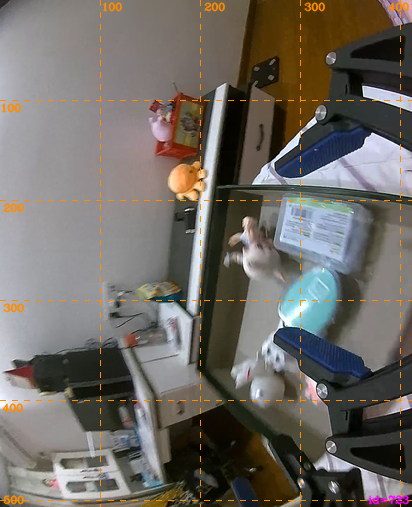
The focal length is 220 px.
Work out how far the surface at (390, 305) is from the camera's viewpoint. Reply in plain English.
Roughly 13.4 cm.
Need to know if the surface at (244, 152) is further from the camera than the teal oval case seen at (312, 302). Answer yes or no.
yes
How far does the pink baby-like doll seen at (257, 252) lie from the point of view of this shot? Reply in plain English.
Depth: 21.9 cm.
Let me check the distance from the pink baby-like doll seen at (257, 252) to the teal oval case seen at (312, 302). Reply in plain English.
Close to 7.5 cm.
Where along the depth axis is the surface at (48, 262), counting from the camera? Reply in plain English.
93.3 cm from the camera.
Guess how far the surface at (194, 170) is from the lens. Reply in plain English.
Approximately 95.9 cm.
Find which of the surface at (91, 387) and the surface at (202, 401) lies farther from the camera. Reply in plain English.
The surface at (202, 401) is deeper.
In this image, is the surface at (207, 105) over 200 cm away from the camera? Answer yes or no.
no
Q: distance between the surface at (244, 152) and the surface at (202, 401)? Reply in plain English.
Around 128.7 cm, point to point.
